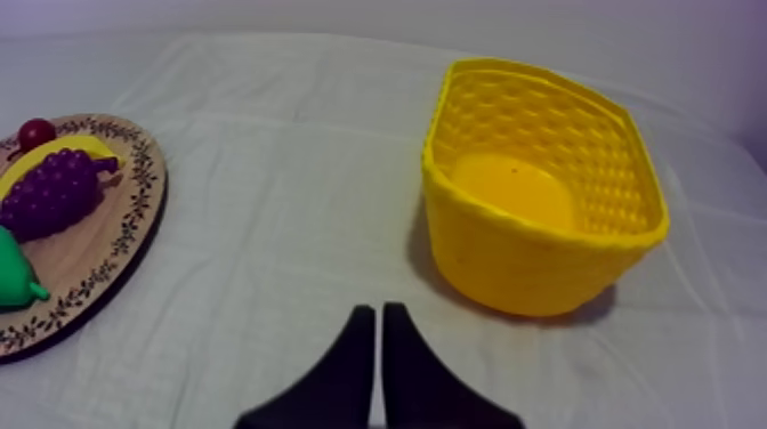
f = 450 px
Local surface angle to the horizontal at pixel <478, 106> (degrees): 82
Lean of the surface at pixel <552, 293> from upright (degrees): 7
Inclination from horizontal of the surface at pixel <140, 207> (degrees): 7
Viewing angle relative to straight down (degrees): 44
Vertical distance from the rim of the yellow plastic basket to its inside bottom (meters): 0.103
